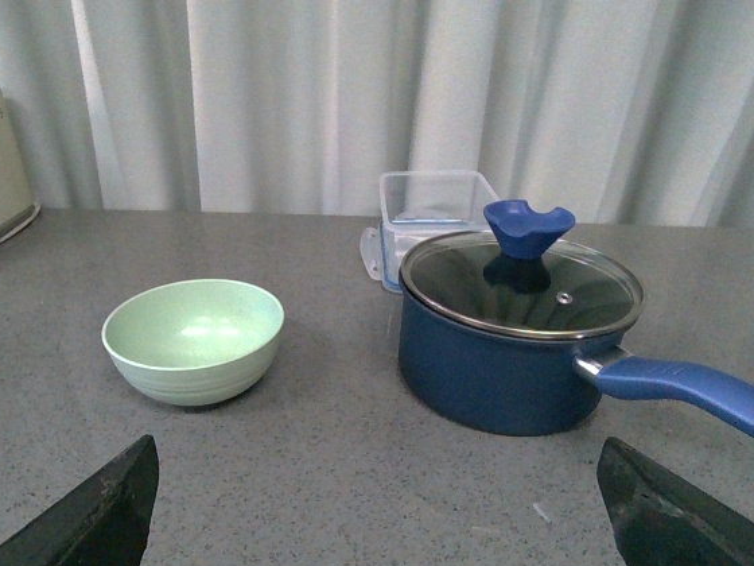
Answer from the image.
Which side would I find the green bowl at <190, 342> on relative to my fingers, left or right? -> left
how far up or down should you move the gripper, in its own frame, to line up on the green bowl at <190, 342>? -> down: 17.0 cm
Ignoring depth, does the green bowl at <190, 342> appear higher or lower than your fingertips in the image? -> higher
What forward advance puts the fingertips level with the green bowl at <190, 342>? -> 31.6 cm
